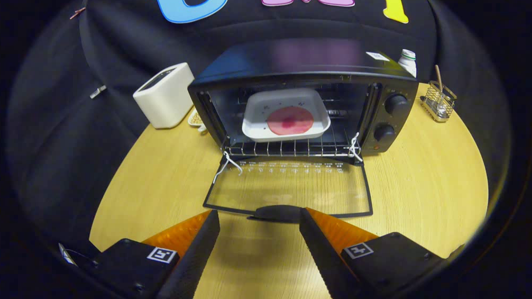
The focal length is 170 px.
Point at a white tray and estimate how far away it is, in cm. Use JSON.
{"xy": [265, 101], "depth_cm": 34.5}
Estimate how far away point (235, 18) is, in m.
0.481
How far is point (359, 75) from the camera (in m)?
0.169
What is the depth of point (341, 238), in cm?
8.4
